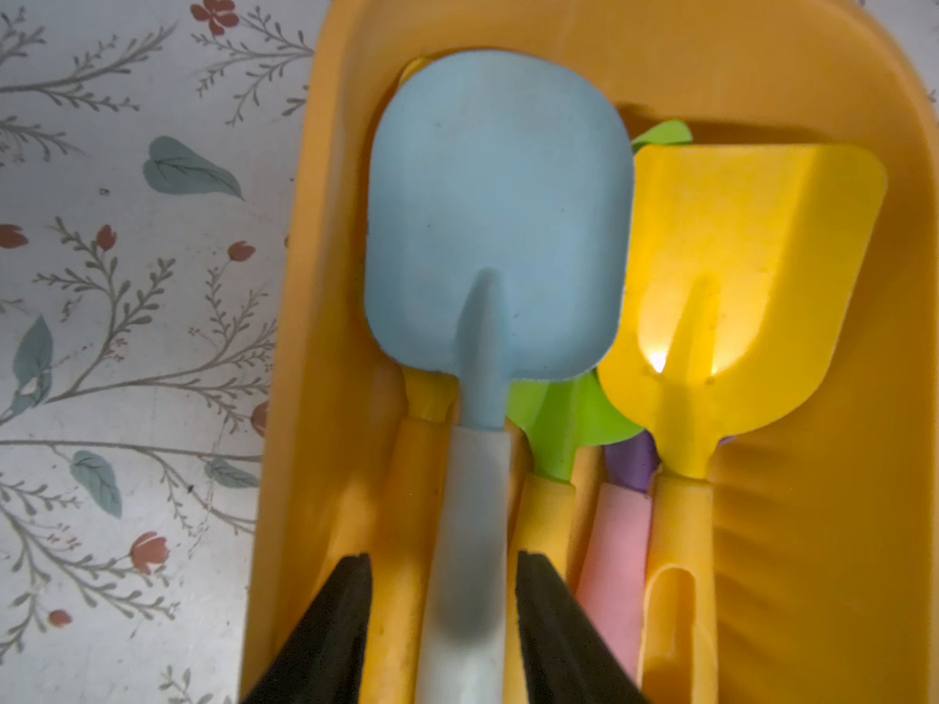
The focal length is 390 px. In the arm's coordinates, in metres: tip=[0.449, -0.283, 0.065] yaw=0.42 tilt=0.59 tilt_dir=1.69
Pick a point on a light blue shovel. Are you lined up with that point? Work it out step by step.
Light blue shovel: at (497, 213)
Spot straight below the gripper: (431, 561)
Offset right in the picture ≈ 0.018 m
Offset up in the picture ≈ 0.087 m
Picture right, in the arm's axes = (cos(yaw), sin(yaw)) = (cos(0.42), sin(0.42)) = (0.913, 0.408)
Picture up, in the arm's axes = (-sin(yaw), cos(yaw)) = (-0.408, 0.913)
Move = offset right × picture right + offset up × picture up = 0.018 × (0.913, 0.408) + 0.087 × (-0.408, 0.913) = (-0.019, 0.087) m
Goal = tip + move = (0.449, -0.283) + (-0.019, 0.087) = (0.430, -0.196) m
Distance to move = √((-0.019)² + 0.087²) = 0.089 m
Lined up (within 0.02 m)? 0.089 ≥ 0.02, so no
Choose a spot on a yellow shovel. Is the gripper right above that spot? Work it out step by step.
Yellow shovel: at (747, 274)
Spot straight below the gripper: (431, 561)
Offset right in the picture ≈ 0.100 m
Offset up in the picture ≈ 0.075 m
Picture right, in the arm's axes = (cos(yaw), sin(yaw)) = (cos(0.42), sin(0.42)) = (0.913, 0.408)
Picture up, in the arm's axes = (-sin(yaw), cos(yaw)) = (-0.408, 0.913)
Move = offset right × picture right + offset up × picture up = 0.100 × (0.913, 0.408) + 0.075 × (-0.408, 0.913) = (0.061, 0.109) m
Goal = tip + move = (0.449, -0.283) + (0.061, 0.109) = (0.510, -0.174) m
Distance to move = √(0.061² + 0.109²) = 0.125 m
Lined up (within 0.02 m)? 0.125 ≥ 0.02, so no
